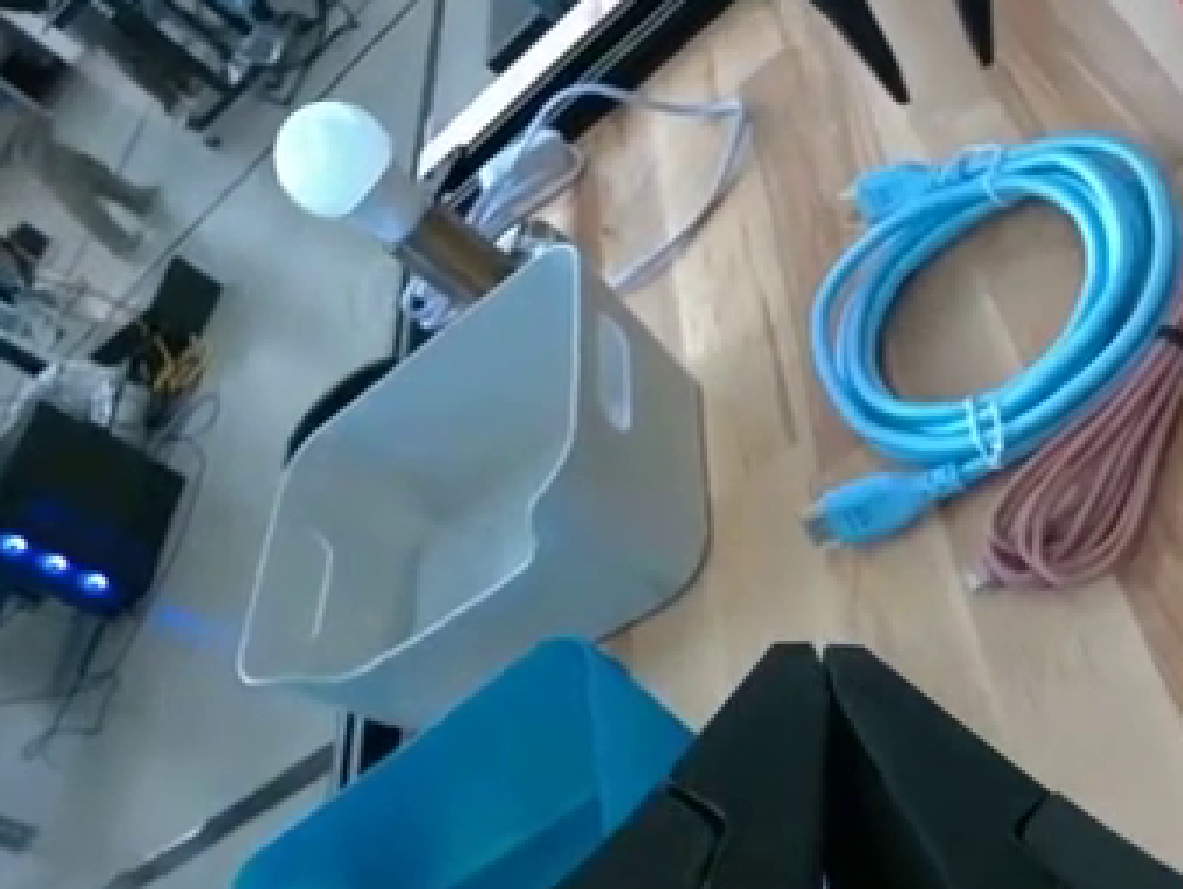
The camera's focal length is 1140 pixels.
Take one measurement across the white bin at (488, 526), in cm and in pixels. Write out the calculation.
Actual size ≈ 21.3 cm
Edges: (280, 684), (677, 368)
Size in the image = √((677 − 280)² + (684 − 368)²) = 507 px
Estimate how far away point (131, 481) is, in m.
3.41
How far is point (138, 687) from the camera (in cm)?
305.1
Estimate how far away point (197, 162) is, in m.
5.08
